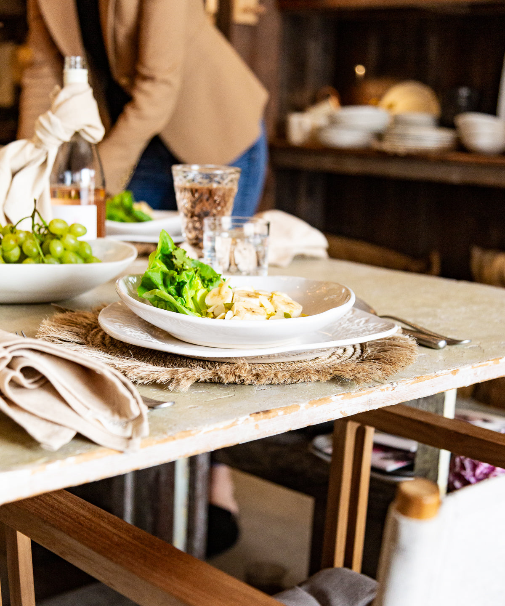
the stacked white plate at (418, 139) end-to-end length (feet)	0.7
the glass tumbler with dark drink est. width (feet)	0.3
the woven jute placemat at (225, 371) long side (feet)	1.3
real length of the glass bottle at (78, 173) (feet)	0.9
